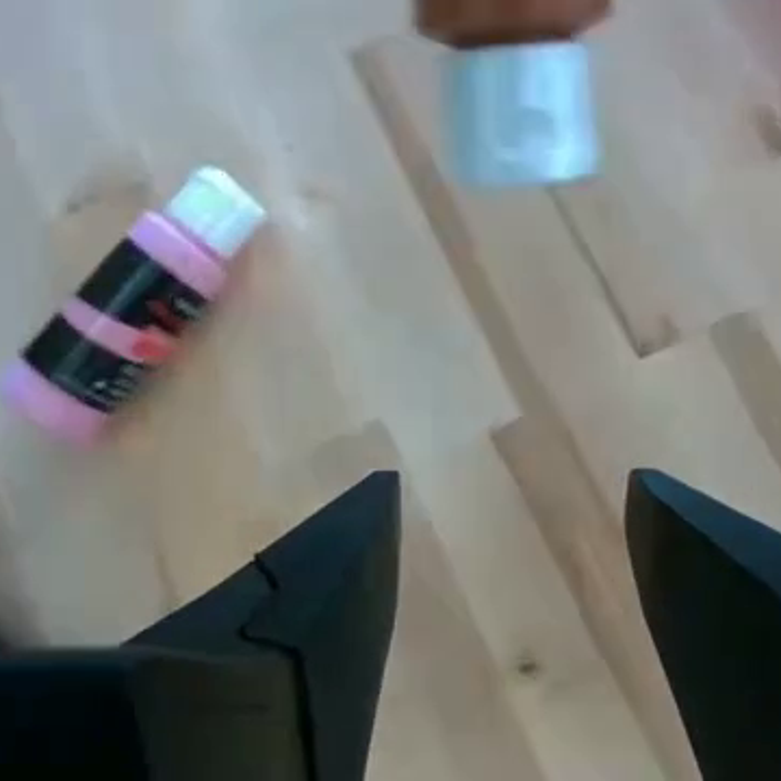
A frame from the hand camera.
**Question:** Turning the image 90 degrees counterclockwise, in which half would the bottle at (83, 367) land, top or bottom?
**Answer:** bottom

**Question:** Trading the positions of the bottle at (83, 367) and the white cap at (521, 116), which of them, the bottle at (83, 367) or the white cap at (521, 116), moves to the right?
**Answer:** the bottle

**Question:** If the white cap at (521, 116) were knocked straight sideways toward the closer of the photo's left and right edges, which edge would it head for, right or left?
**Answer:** right

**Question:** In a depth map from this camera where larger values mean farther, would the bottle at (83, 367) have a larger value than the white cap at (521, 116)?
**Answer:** yes

